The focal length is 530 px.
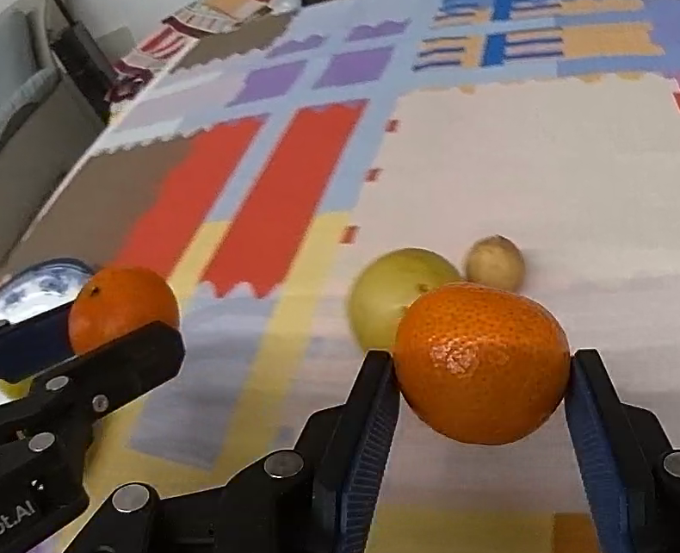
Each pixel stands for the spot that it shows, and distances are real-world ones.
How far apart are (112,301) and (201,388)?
101 mm

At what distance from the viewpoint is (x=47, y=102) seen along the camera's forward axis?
5.792ft

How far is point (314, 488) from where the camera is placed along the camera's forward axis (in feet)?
0.25

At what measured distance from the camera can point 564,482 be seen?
162 mm

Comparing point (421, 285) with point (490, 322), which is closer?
point (490, 322)

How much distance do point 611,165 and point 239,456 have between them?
233mm

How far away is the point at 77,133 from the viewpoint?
6.396 feet

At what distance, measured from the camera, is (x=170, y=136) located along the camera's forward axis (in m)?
0.46

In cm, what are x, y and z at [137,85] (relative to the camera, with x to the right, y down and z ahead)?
(-56.8, -47.8, 128.9)

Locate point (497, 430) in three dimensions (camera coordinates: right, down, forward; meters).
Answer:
(0.031, 0.032, 0.103)

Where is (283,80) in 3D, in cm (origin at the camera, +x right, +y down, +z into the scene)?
(-5.7, -17.2, 45.4)

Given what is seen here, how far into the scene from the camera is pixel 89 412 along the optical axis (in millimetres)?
134

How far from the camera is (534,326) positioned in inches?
3.97

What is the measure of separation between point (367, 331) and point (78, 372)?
102mm

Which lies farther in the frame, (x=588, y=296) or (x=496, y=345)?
(x=588, y=296)

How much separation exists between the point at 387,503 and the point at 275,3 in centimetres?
129.0

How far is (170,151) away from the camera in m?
0.44

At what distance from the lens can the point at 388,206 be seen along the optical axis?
0.949 ft

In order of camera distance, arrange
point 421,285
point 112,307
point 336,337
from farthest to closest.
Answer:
1. point 336,337
2. point 421,285
3. point 112,307

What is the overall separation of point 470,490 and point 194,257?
0.713 ft

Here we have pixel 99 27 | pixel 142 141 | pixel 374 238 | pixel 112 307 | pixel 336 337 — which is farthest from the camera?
pixel 99 27

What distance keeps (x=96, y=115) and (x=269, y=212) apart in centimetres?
208.1

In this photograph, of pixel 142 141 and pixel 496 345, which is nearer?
pixel 496 345
